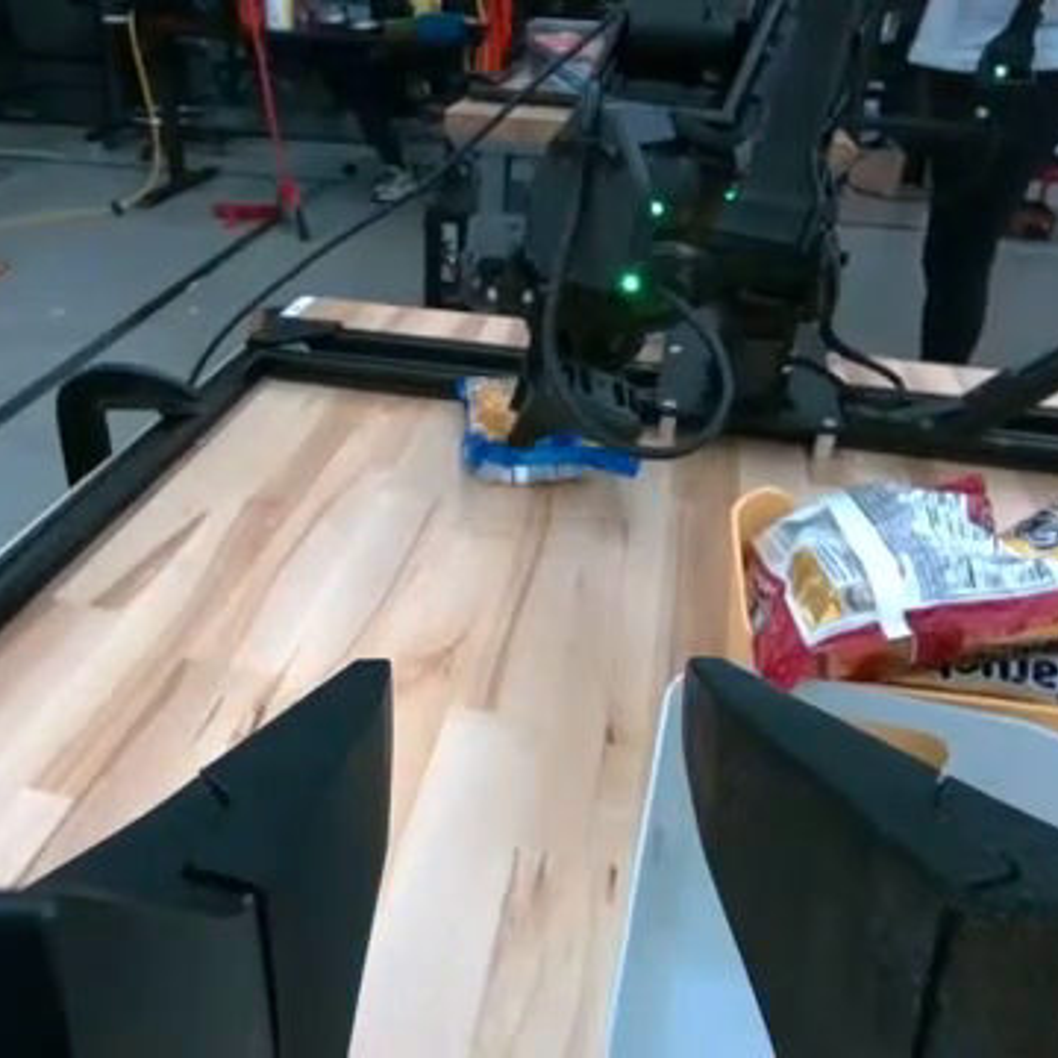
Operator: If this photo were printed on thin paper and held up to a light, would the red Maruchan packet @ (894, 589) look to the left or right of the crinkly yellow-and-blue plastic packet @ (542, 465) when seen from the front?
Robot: right
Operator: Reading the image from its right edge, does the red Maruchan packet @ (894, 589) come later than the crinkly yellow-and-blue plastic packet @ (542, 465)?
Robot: no
